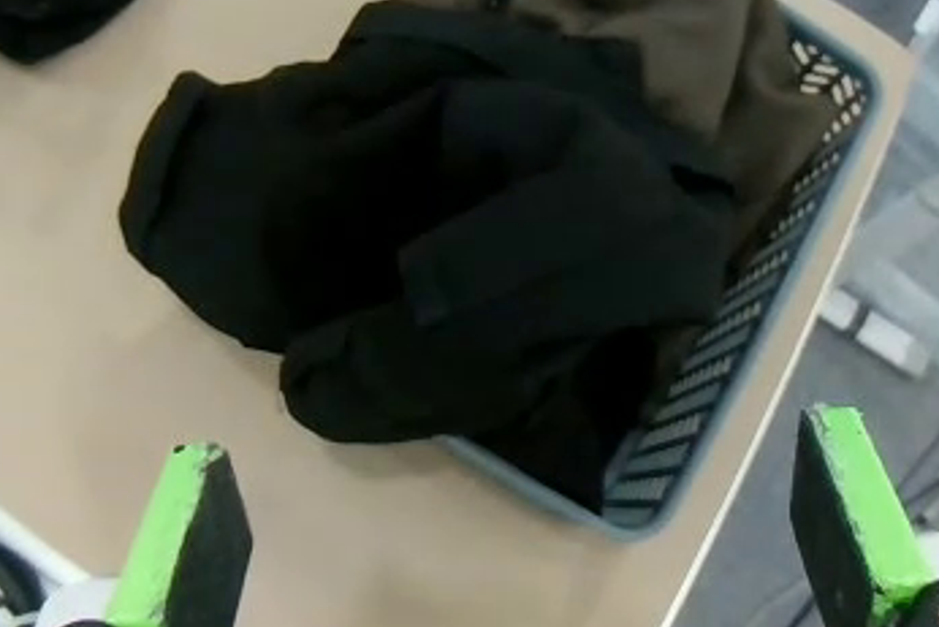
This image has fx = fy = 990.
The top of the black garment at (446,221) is 0.253 metres above the tabletop.
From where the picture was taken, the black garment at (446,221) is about 0.401 metres away.
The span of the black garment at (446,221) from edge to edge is 0.190 metres.
